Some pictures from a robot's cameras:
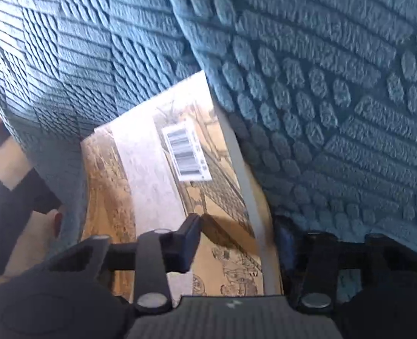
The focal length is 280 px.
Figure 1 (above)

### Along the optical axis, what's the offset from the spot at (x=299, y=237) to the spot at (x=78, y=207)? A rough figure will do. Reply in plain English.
24 cm more distance.

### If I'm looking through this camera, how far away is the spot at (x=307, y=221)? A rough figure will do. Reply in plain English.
It's about 15 cm away.

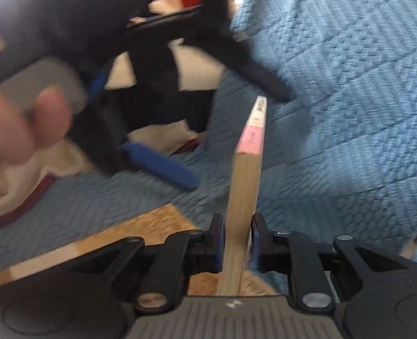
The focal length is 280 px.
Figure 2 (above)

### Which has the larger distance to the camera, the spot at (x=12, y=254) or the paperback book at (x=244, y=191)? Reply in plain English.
The spot at (x=12, y=254), by depth.

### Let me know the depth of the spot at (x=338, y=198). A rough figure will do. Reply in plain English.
Somewhere near 32 cm.

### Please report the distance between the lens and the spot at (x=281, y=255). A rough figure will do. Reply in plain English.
The spot at (x=281, y=255) sits about 9 cm away.

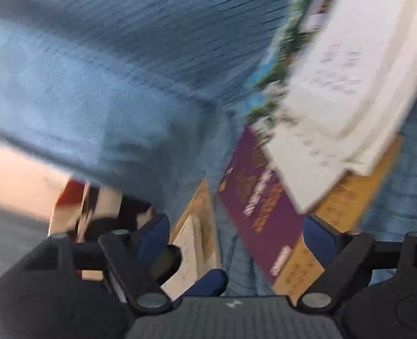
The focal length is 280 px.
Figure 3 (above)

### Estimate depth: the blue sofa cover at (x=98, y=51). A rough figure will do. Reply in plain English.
The camera is 36 cm from the blue sofa cover at (x=98, y=51).

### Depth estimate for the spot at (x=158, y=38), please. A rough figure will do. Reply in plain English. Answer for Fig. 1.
It's about 15 cm away.

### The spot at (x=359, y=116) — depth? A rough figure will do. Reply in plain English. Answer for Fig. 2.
Looks like 29 cm.

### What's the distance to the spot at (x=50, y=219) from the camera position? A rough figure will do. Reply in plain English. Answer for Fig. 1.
I'd estimate 38 cm.

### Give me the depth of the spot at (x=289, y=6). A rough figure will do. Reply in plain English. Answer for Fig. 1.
It's 10 cm away.

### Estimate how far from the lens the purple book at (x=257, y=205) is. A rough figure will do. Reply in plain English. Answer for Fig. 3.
Maybe 26 cm.

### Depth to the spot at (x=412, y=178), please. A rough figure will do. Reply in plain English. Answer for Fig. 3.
12 cm.

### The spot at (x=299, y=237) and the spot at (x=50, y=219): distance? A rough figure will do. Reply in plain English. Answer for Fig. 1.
They're about 40 cm apart.

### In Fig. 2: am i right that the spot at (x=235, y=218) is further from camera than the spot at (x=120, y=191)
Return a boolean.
False

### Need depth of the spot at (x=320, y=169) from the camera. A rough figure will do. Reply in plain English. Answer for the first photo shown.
About 14 cm.

